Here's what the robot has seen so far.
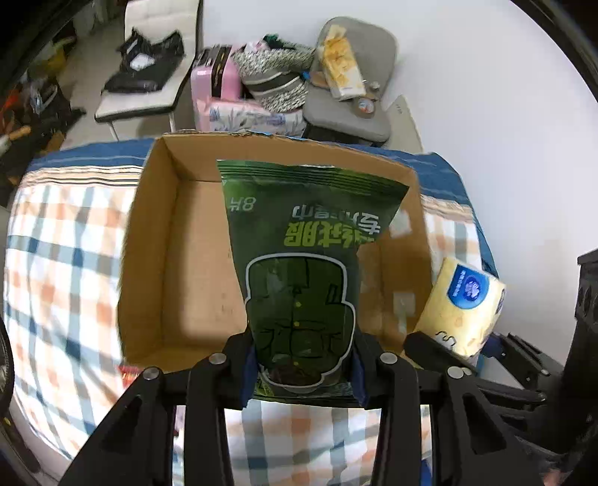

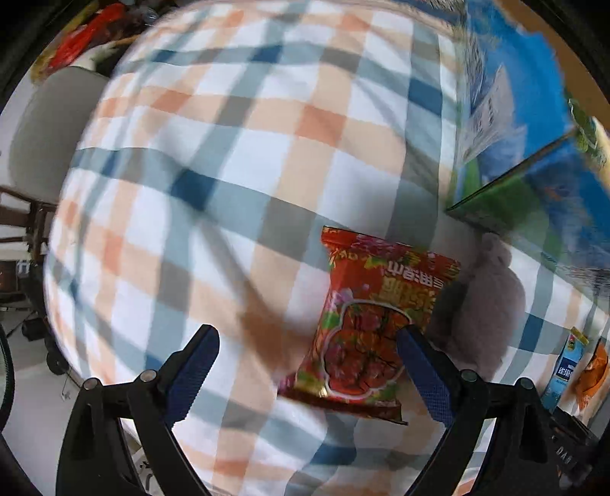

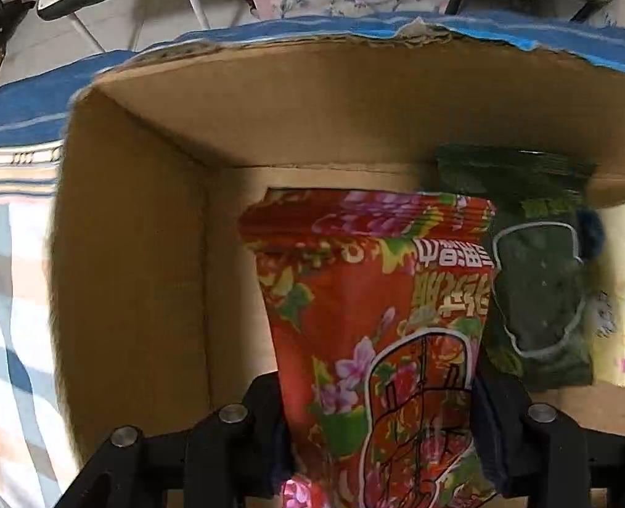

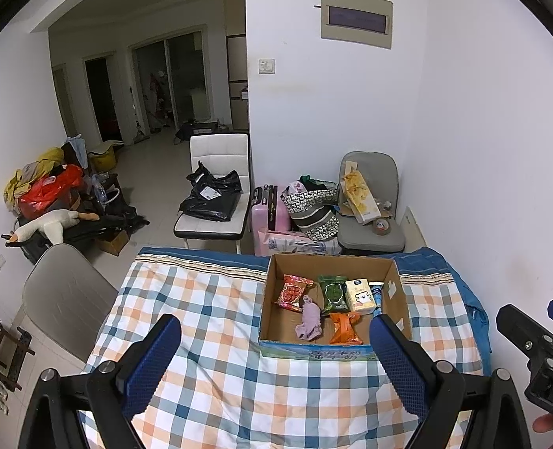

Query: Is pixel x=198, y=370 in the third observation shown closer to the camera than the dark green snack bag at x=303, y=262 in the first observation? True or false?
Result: False
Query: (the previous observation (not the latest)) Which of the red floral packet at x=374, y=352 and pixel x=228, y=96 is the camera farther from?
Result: pixel x=228, y=96
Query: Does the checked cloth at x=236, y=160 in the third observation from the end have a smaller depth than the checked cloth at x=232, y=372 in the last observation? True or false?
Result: True
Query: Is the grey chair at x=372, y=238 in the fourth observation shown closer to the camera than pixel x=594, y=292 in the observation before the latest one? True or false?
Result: False
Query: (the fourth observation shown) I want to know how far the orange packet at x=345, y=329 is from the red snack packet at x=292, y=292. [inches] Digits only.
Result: 6.7
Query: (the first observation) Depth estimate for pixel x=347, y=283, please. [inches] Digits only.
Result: 3.2
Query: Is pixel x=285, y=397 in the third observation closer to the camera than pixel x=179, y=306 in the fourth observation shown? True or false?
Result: True
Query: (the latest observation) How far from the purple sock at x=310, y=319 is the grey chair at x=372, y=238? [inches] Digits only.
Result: 33.8
